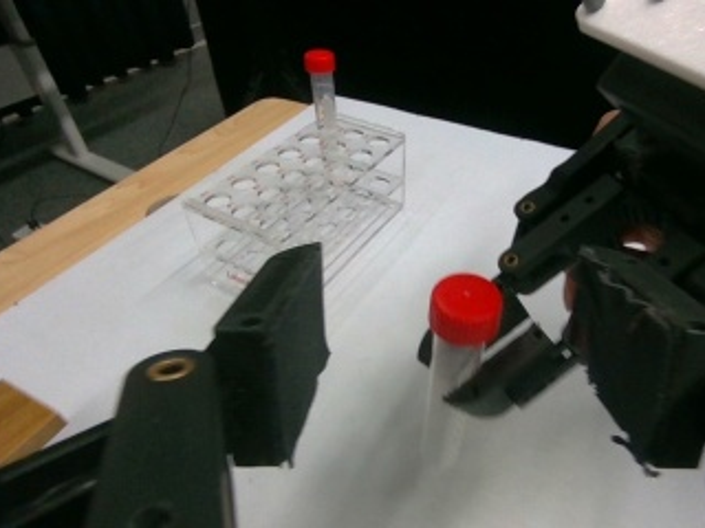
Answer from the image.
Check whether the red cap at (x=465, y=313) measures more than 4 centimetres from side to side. Nope
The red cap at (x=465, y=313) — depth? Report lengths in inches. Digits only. 5.3
